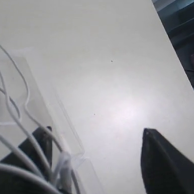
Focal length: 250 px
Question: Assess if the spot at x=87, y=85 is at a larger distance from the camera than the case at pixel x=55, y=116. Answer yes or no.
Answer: Yes

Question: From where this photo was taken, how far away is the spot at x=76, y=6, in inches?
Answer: The z-distance from the camera to the spot at x=76, y=6 is 11.4 in.

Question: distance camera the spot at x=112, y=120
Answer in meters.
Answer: In camera coordinates, the spot at x=112, y=120 has a depth of 0.264 m.

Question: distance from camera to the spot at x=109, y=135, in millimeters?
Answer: The z-distance from the camera to the spot at x=109, y=135 is 251 mm.

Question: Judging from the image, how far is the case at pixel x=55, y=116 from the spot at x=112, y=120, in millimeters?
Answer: Between the case at pixel x=55, y=116 and the spot at x=112, y=120, the distance is 78 mm.

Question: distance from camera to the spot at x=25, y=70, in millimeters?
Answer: From where the picture was taken, the spot at x=25, y=70 is about 199 mm away.

